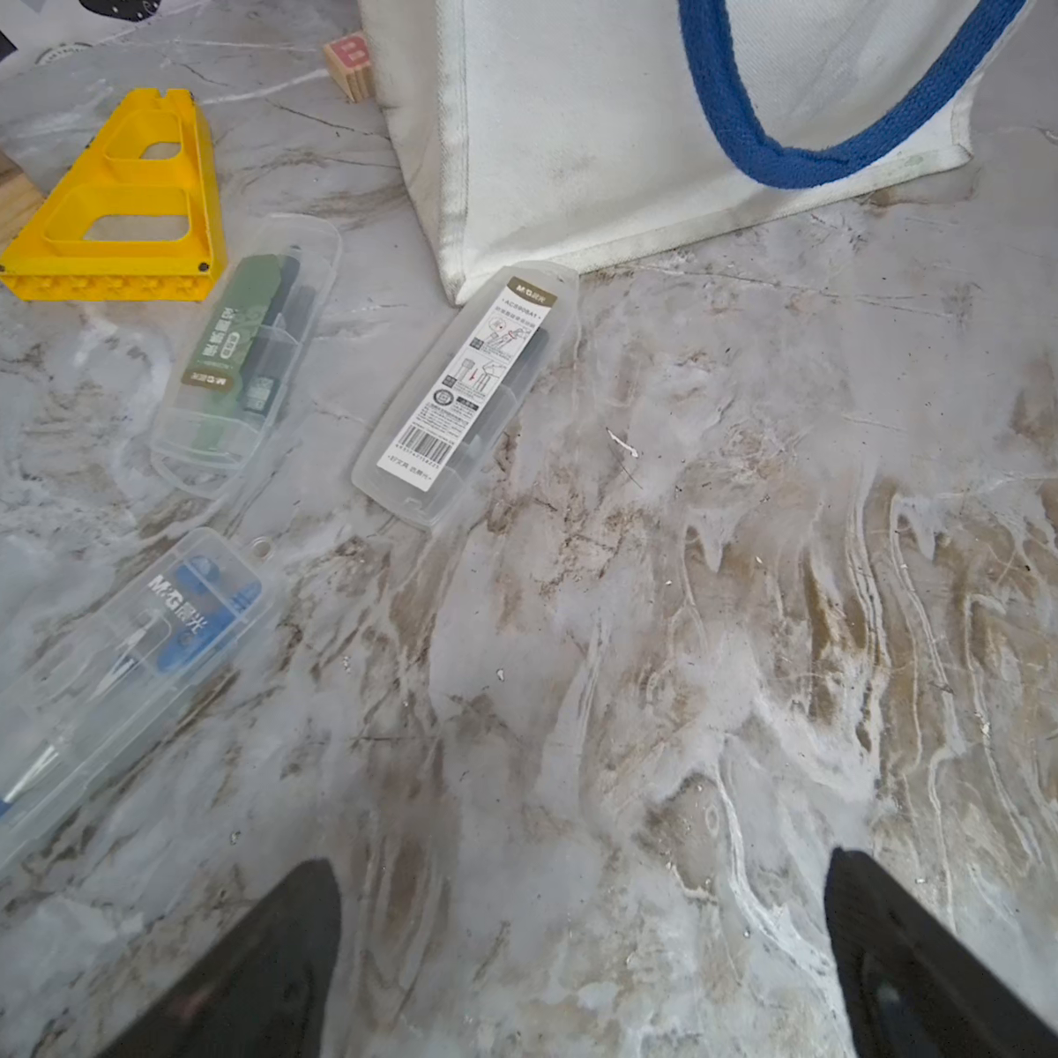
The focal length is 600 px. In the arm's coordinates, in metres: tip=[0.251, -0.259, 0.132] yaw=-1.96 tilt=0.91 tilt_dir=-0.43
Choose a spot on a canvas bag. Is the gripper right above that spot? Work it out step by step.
Canvas bag: pixel (600, 130)
Where the gripper would land: (569, 869)
Offset right in the picture ≈ 0.007 m
Offset up in the picture ≈ 0.256 m
Picture right, in the arm's axes = (cos(yaw), sin(yaw)) = (cos(-1.96), sin(-1.96)) = (-0.379, -0.925)
Picture up, in the arm's axes = (-sin(yaw), cos(yaw)) = (0.925, -0.379)
Move = offset right × picture right + offset up × picture up = 0.007 × (-0.379, -0.925) + 0.256 × (0.925, -0.379) = (0.234, -0.103) m
New position = tip + move = (0.251, -0.259) + (0.234, -0.103) = (0.485, -0.362) m
Length of the move = √(0.234² + (-0.103)²) = 0.256 m
Lined up (within 0.02 m)? 0.256 ≥ 0.02, so no
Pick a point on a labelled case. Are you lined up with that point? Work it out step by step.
Labelled case: pixel (65, 729)
Where the gripper would land: (569, 869)
Offset right in the picture ≈ -0.173 m
Offset up in the picture ≈ 0.039 m
Picture right, in the arm's axes = (cos(yaw), sin(yaw)) = (cos(-1.96), sin(-1.96)) = (-0.379, -0.925)
Picture up, in the arm's axes = (-sin(yaw), cos(yaw)) = (0.925, -0.379)
Move = offset right × picture right + offset up × picture up = -0.173 × (-0.379, -0.925) + 0.039 × (0.925, -0.379) = (0.102, 0.145) m
New position = tip + move = (0.251, -0.259) + (0.102, 0.145) = (0.353, -0.114) m
Length of the move = √(0.102² + 0.145²) = 0.177 m
Lined up (within 0.02 m)? 0.177 ≥ 0.02, so no
